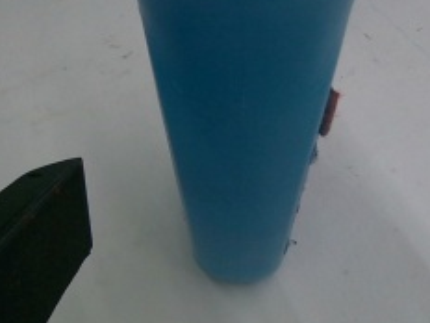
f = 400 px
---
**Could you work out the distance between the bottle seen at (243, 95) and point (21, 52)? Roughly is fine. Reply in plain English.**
The distance of the bottle seen at (243, 95) from point (21, 52) is about 245 millimeters.

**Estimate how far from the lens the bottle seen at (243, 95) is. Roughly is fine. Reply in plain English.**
The distance from the camera to the bottle seen at (243, 95) is 81 millimeters.

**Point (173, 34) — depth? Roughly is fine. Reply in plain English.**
Looking through the camera, point (173, 34) is about 73 millimeters away.

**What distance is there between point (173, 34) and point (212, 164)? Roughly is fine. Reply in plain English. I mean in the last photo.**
Taking depth into account, point (173, 34) and point (212, 164) are 40 millimeters apart.

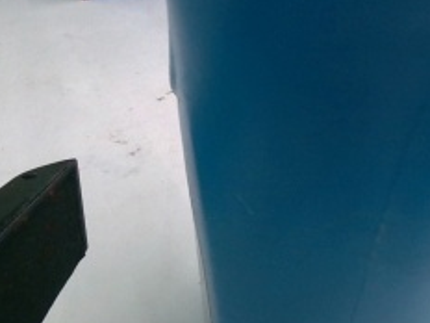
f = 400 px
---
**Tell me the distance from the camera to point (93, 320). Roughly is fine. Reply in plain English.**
From the lens, point (93, 320) is about 168 millimeters away.

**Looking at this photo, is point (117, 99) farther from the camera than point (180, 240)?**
yes

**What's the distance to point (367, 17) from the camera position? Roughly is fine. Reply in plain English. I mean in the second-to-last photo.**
Point (367, 17) is at a depth of 284 millimeters.

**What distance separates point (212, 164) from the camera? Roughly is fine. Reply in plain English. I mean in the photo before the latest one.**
Measured from the camera, point (212, 164) is 104 millimeters away.

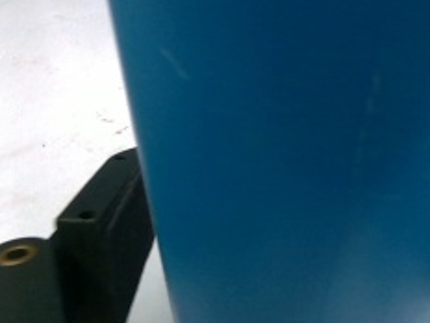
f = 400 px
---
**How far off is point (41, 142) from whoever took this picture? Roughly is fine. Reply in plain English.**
Point (41, 142) appears at a camera distance of 219 millimeters.

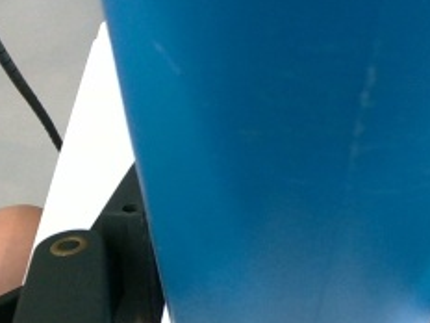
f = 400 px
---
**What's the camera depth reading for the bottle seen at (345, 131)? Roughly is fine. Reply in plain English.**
The distance from the camera to the bottle seen at (345, 131) is 42 millimeters.

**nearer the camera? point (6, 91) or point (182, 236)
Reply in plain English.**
From the camera's viewpoint, the closer of point (6, 91) and point (182, 236) is point (182, 236).

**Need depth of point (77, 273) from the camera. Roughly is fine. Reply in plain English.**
The camera sees point (77, 273) at a depth of 67 millimeters.

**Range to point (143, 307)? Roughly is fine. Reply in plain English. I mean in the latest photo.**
The image puts point (143, 307) at a depth of 81 millimeters.

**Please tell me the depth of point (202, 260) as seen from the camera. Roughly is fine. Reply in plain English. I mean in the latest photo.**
Along the camera's viewing axis, point (202, 260) is 62 millimeters out.

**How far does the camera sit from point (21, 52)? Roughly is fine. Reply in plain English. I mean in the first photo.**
The depth of point (21, 52) is 275 millimeters.

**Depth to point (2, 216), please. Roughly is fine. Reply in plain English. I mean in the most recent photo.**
Along the camera's viewing axis, point (2, 216) is 400 millimeters out.

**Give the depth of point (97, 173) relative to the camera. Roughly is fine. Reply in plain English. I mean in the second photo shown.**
The distance between the lens and point (97, 173) is 227 millimeters.

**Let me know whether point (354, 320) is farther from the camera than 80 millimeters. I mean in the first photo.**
yes

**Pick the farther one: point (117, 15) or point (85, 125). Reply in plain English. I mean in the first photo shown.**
Checking point (117, 15) against point (85, 125), the farther from the camera turns out to be point (117, 15).

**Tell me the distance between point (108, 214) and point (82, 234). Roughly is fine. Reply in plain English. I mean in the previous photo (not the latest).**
As the crow flies, point (108, 214) to point (82, 234) is 6 millimeters.

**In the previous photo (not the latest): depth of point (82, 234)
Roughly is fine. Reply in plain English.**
Seen from the camera, point (82, 234) lies at a depth of 72 millimeters.

